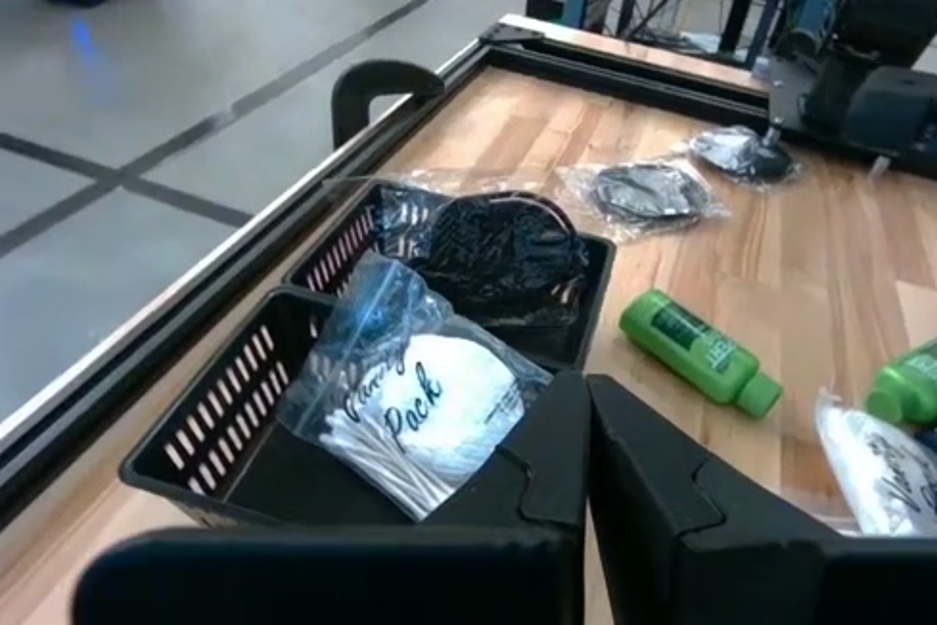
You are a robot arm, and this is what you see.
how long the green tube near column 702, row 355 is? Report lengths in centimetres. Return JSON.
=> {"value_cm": 9.9}
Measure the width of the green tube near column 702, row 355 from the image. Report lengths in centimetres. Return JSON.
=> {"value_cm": 3.5}
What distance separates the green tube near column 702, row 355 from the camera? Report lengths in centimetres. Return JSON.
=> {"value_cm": 36.2}
